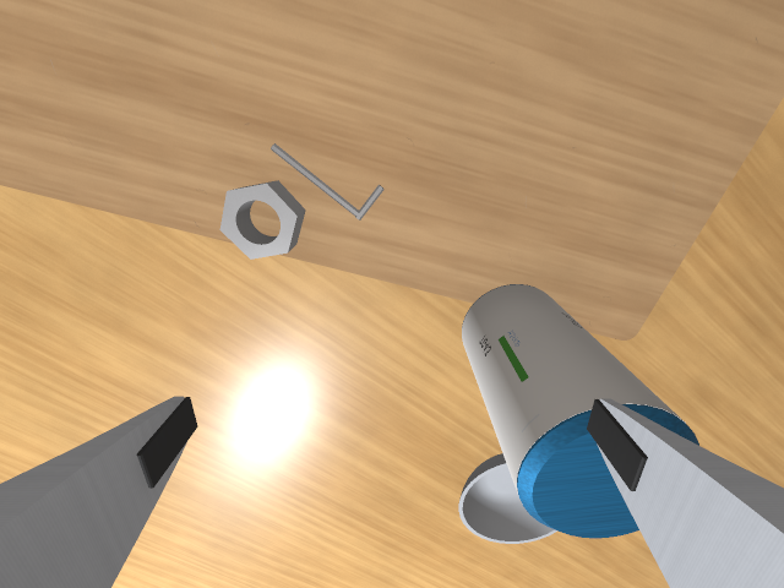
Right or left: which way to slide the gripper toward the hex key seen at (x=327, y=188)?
left
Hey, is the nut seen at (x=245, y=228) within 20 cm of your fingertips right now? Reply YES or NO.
YES
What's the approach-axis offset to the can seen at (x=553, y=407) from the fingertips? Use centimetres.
2.9
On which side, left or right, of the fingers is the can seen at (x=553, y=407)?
right
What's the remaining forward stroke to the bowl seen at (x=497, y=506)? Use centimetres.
13.4
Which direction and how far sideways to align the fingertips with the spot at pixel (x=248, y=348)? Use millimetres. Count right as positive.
-103
